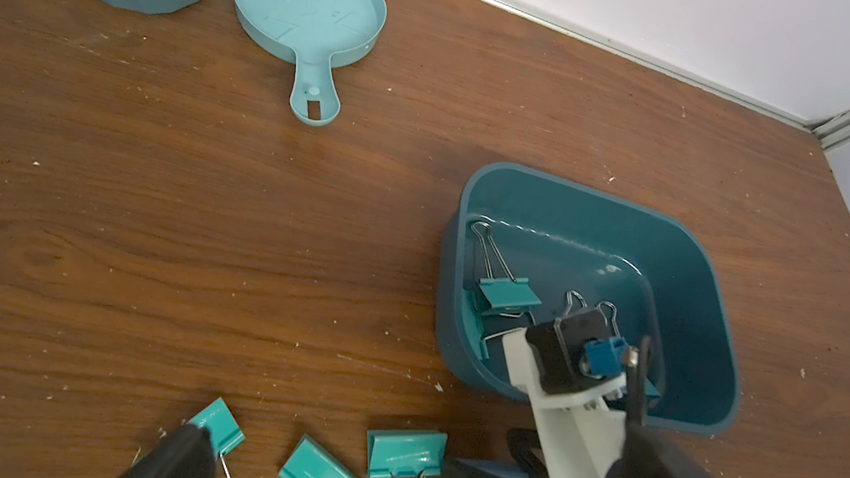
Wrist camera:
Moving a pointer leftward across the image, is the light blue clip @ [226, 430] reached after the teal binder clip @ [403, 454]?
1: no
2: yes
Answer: 2: yes
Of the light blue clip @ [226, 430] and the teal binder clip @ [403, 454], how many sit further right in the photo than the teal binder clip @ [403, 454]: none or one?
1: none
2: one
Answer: 1: none
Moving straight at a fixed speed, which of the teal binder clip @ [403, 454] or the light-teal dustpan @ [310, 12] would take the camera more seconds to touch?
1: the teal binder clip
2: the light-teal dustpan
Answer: 2: the light-teal dustpan
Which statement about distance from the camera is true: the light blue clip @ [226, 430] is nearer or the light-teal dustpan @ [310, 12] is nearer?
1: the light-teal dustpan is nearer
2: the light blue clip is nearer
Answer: 2: the light blue clip is nearer
